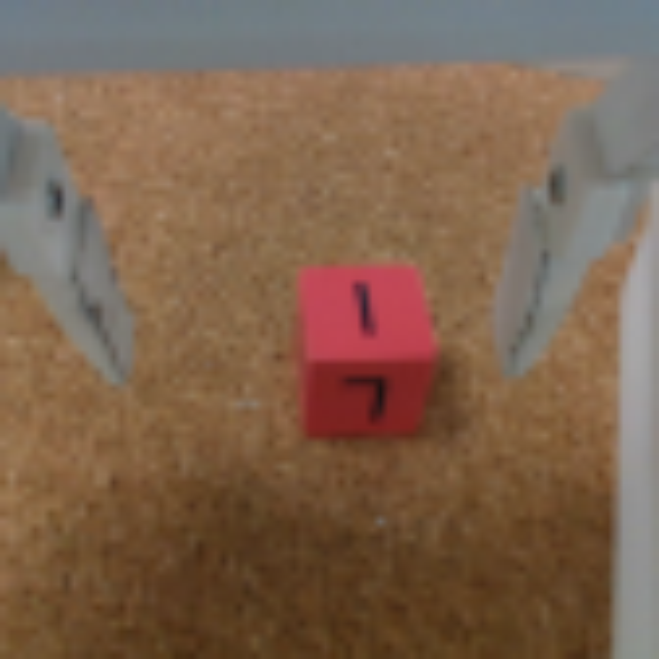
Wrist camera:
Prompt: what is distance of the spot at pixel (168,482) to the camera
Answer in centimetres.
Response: about 22.6 cm

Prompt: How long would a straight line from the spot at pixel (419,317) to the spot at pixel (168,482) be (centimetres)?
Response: about 8.2 cm

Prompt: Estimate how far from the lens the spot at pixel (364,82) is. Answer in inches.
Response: about 14.0 in

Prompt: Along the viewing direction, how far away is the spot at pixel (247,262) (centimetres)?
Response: about 28.1 cm

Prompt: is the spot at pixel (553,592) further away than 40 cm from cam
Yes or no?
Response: no

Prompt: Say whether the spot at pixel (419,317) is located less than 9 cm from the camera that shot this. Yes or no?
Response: no

